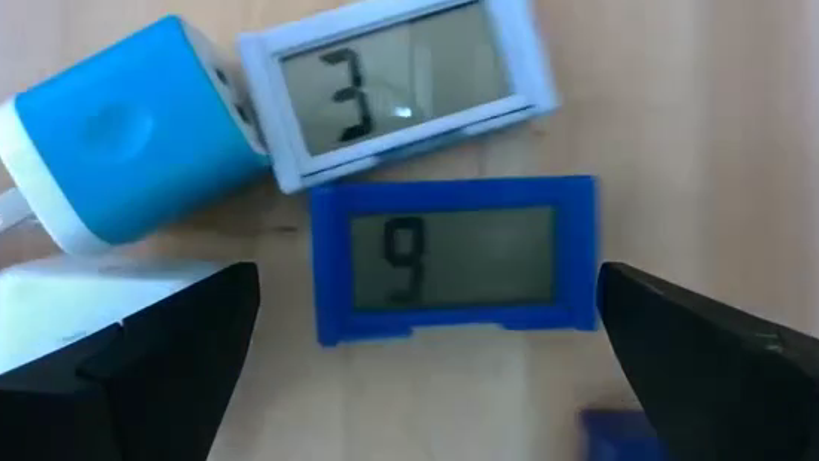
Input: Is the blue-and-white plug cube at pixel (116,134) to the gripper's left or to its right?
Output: left
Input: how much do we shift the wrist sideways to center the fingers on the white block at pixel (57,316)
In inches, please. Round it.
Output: 3 inches left
